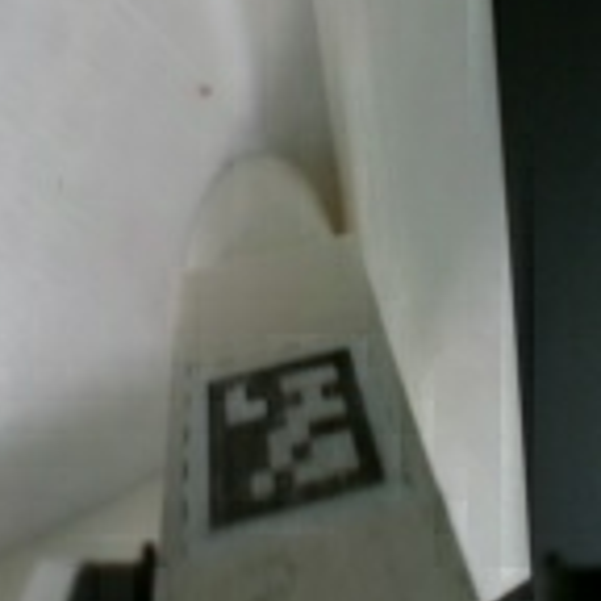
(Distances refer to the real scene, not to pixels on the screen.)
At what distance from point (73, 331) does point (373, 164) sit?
0.223 ft

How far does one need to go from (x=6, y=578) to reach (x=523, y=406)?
0.122 meters

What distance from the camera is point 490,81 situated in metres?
0.113

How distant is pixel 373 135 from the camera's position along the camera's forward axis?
112 mm

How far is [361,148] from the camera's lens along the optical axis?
0.369 ft

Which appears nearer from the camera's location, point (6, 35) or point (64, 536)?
point (6, 35)

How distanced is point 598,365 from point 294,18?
0.092m

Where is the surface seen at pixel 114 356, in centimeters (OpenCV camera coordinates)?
(-4.0, 0.7, 14.2)

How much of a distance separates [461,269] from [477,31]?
24 millimetres

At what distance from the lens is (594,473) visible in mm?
171

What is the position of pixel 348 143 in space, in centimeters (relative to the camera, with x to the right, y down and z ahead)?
(0.8, -1.5, 11.3)

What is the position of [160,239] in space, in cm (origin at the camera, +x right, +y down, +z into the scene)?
(-2.9, -0.7, 13.8)

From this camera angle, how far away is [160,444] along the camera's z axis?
148mm

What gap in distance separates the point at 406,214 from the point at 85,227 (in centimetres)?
6.5

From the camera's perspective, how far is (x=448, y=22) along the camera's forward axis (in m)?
0.110

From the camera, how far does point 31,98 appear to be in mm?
128

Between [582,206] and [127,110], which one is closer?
[127,110]

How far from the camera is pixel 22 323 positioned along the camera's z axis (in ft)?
0.452

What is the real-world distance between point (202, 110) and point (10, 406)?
2.15 inches

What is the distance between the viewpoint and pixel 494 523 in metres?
0.135
